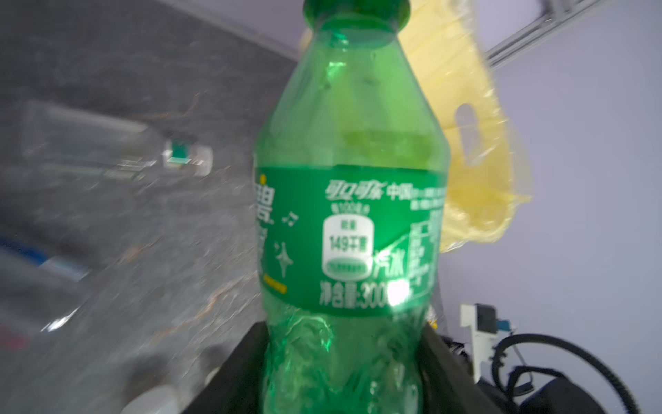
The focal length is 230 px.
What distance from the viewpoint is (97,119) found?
0.247 metres

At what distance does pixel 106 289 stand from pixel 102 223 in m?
0.071

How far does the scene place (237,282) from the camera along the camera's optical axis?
0.352 m

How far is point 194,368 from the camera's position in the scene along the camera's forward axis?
0.990 ft

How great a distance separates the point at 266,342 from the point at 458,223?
0.524 feet

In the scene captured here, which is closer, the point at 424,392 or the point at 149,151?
the point at 424,392

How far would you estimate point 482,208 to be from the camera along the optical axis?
270 millimetres

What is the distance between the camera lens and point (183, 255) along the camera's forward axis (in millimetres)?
318

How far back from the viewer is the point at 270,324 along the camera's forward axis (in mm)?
68

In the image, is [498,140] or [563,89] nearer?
[498,140]

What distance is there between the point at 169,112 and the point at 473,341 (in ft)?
1.732

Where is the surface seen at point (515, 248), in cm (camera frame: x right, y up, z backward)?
(44.9, -10.3, -57.8)

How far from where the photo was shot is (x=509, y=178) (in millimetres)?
285

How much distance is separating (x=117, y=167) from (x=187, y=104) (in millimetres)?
145

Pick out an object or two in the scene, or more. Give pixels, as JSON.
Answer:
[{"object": "upright green bottle", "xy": [351, 215]}]

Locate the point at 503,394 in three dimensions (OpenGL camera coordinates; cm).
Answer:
(22.0, -23.2, -30.4)

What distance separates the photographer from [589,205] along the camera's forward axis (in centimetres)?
48.7
